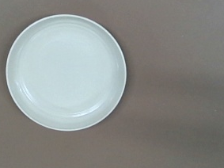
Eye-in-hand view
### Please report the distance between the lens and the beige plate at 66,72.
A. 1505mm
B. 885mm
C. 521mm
C. 521mm

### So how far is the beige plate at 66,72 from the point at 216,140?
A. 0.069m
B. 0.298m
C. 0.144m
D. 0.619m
B. 0.298m

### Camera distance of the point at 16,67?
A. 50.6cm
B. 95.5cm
A. 50.6cm

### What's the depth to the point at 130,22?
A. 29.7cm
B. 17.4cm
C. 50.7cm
C. 50.7cm

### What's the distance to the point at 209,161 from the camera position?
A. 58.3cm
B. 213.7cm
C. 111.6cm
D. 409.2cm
A. 58.3cm

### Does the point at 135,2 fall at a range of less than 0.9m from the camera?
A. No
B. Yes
B. Yes

